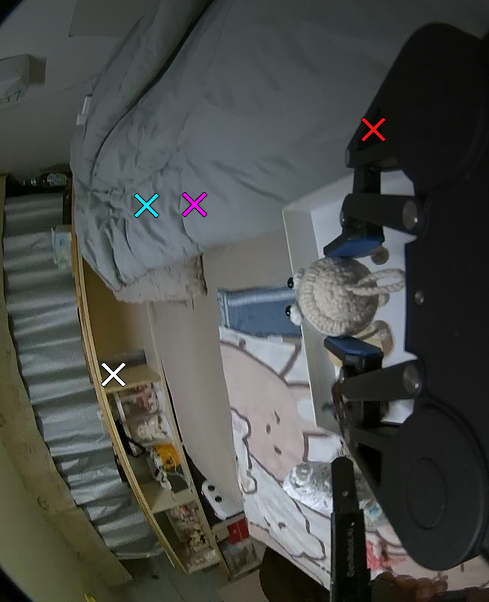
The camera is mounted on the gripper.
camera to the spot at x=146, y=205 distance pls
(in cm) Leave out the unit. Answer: 55.4
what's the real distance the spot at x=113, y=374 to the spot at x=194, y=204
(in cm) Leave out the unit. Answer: 99.2
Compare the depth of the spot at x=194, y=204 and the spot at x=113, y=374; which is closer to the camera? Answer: spot at x=194, y=204
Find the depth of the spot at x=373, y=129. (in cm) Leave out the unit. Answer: 7.2
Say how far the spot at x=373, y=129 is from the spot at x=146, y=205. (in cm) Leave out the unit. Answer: 57.9
